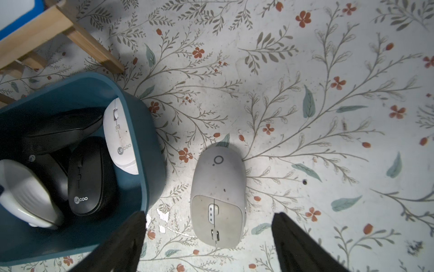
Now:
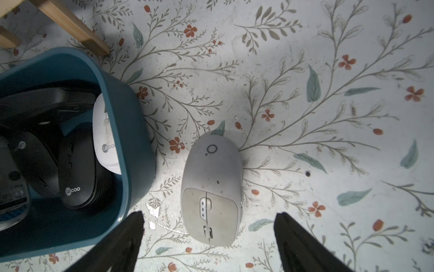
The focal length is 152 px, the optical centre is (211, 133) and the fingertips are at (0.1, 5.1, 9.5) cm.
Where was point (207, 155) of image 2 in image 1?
[214, 165]
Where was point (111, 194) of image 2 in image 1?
[115, 203]
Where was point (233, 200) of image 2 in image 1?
[238, 206]
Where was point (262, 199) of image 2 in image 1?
[263, 205]
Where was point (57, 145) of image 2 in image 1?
[66, 157]
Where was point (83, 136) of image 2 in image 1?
[92, 149]
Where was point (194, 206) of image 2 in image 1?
[203, 212]
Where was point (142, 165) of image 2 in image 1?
[155, 174]
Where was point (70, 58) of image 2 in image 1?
[95, 80]
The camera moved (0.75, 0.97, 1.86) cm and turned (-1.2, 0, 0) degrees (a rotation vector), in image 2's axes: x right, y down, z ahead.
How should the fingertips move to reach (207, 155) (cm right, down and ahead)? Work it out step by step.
In image 1: (214, 165)
Lens distortion: small
Corrected for the turn = (214, 165) rotated by (1.2, 0, 0) degrees = (214, 162)
Shift in x = 214 - 207 = 7 px, too small to triangulate
Depth ≈ 15.2 cm
Right of the camera ≈ -0.4 cm
Down from the camera ≈ 2.0 cm
From the fingertips = (right, down, depth) - fingertips = (-0.4, 2.0, 15.2) - (0.1, 5.1, 9.5) = (-0.5, -3.1, 5.7) cm
Between the fingers? no
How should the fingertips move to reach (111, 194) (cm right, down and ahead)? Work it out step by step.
In image 1: (115, 203)
Lens distortion: small
Corrected for the turn = (115, 203) rotated by (1.2, 0, 0) degrees = (116, 199)
Shift in x = 116 - 111 = 5 px, too small to triangulate
Depth ≈ 19.1 cm
Right of the camera ≈ -12.5 cm
Down from the camera ≈ 7.1 cm
From the fingertips = (right, down, depth) - fingertips = (-12.5, 7.1, 19.1) - (0.1, 5.1, 9.5) = (-12.6, 2.0, 9.6) cm
Between the fingers? no
